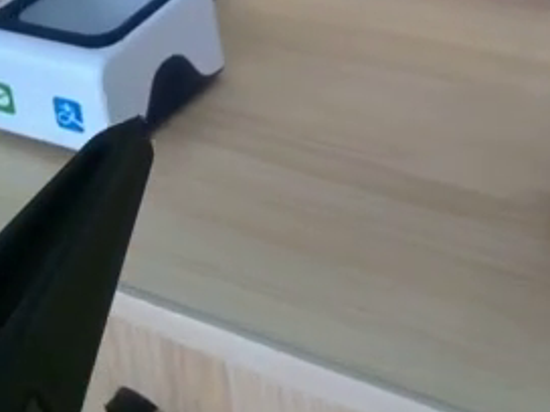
What depth would a depth sensor at the camera report for the white barcode scanner at (x=94, y=55)? Answer in cm. Tell me briefly. Roughly 34.2 centimeters from the viewpoint.
Using depth, how far is pixel (x=326, y=239) from pixel (x=316, y=3)? Answer in cm. Tell me briefly. 27.8 centimeters
Say the depth of pixel (x=389, y=3). Answer in cm. Tell me briefly. The depth is 50.5 centimeters.
Please tell me the depth of pixel (x=209, y=295) as seen from the camera. Answer in cm. Tell me briefly. Depth: 28.4 centimeters.
Is pixel (x=326, y=239) further away from the camera than pixel (x=5, y=15)? Write 1 for yes and 0 for no. 0
Distance of pixel (x=480, y=170) from the lens? Answer in cm. Tell me briefly. Approximately 32.7 centimeters.
